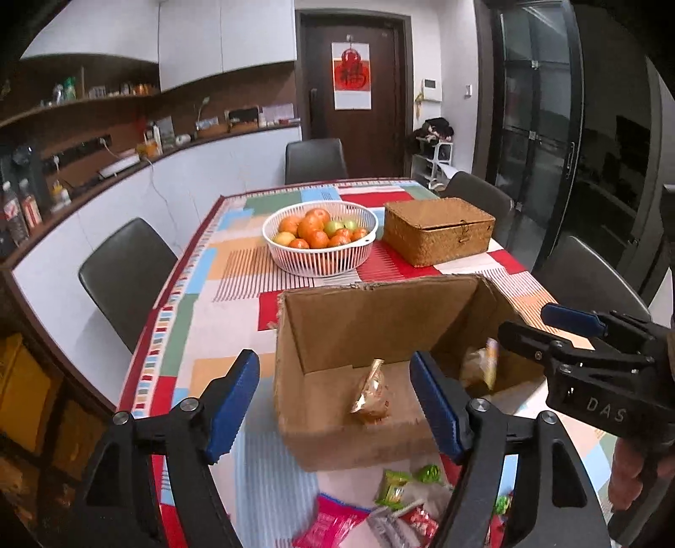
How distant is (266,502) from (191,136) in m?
2.329

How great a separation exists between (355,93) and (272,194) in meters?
1.630

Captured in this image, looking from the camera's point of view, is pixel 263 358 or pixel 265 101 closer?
pixel 263 358

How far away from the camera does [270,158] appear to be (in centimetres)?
167.8

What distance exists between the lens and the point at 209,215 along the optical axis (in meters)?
0.863

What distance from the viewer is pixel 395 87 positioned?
5.938 ft

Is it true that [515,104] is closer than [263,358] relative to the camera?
No

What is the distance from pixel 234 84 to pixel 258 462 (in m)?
2.278

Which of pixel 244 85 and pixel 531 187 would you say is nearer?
pixel 531 187

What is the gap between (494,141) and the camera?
4.559ft

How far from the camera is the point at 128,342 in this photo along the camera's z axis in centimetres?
56.1

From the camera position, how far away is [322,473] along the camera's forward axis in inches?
9.40

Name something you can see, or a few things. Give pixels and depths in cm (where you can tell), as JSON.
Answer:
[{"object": "closed wicker box", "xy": [438, 230], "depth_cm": 49.3}, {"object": "cheese ball bag", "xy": [479, 367]}, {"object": "tan biscuit bag", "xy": [371, 396]}, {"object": "open cardboard box", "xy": [371, 321], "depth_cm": 28.6}, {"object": "counter", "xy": [126, 169], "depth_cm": 89.3}]

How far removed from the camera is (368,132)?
6.818 ft

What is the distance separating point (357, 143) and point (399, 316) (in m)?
2.298

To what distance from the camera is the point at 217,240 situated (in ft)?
2.254

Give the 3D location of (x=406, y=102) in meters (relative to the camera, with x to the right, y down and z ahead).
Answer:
(0.625, -1.612, 1.791)

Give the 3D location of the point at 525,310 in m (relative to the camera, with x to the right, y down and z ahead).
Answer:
(0.383, 0.048, 0.416)
